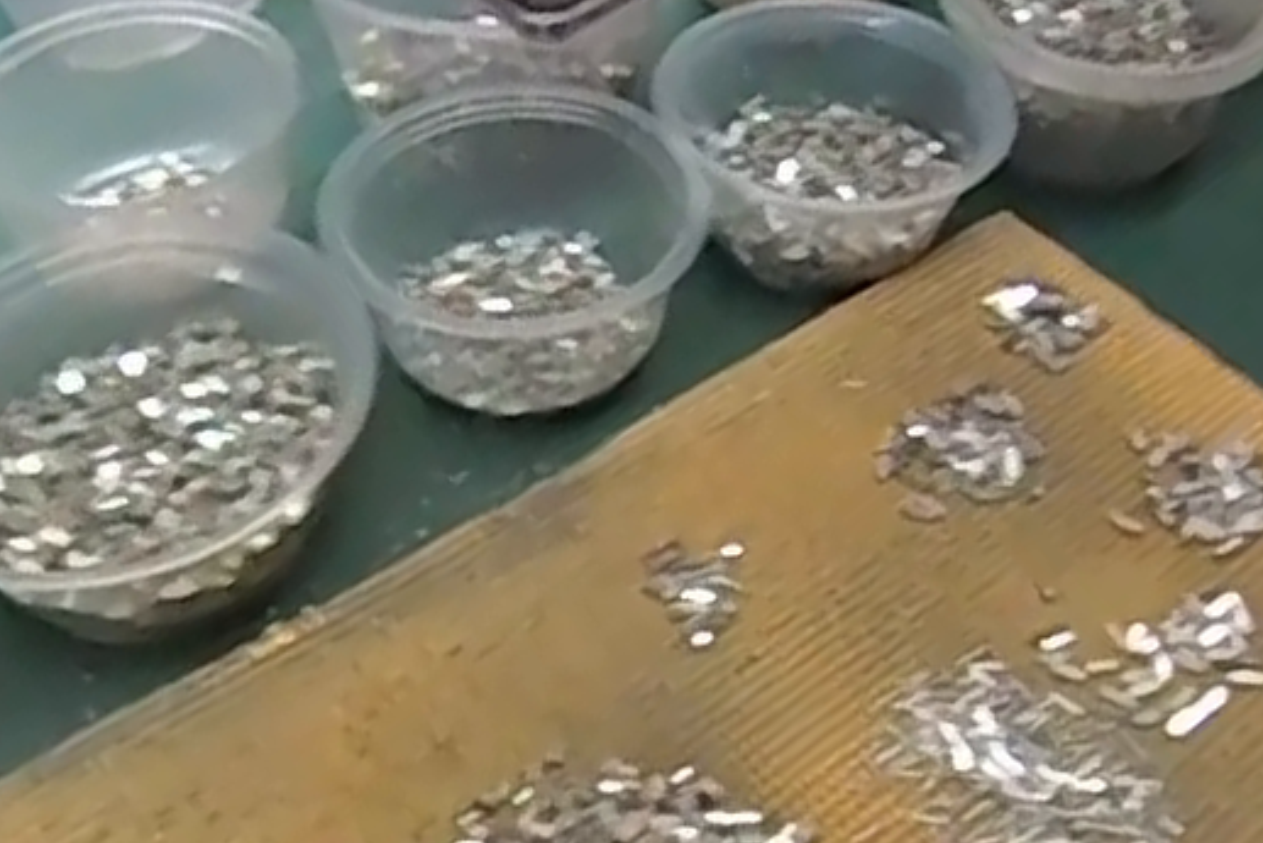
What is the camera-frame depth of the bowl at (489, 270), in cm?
52.6
